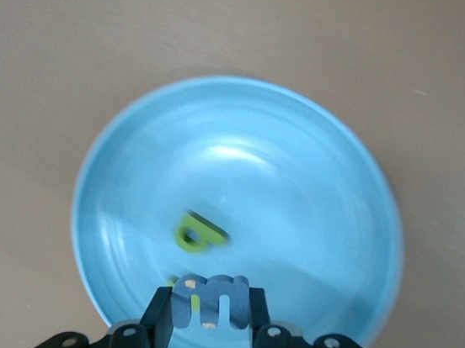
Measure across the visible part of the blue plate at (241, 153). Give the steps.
Actual span ≈ 19.3 cm
Edges: (75, 192), (398, 219)
Span in the image = √((398 - 75)² + (219 - 192)²) = 324 px
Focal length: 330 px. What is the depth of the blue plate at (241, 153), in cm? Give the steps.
Depth = focal length · actual span / span in the image = 330 · 19.3 / 324 = 19.7 cm
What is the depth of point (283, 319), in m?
0.218
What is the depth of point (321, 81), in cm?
19.1
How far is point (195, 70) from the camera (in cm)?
20.5
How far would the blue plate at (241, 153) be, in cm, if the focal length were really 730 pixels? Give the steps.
Depth = focal length · actual span / span in the image = 730 · 19.3 / 324 = 43.5 cm
